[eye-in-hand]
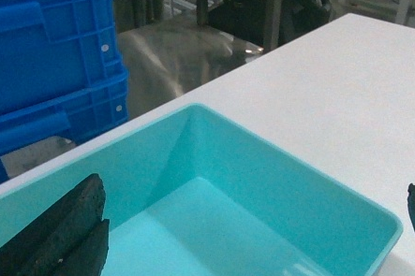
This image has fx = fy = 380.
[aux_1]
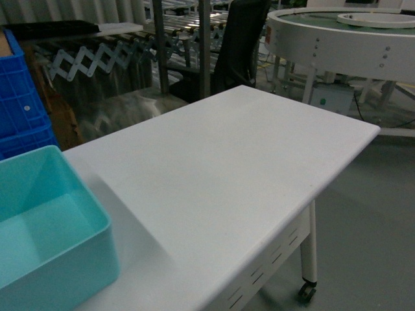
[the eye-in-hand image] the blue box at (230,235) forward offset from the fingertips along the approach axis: 18.0 cm.
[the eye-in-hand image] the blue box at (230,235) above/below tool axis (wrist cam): Down by 24.7 cm.
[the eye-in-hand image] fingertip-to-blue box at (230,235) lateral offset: Left by 0.6 cm.
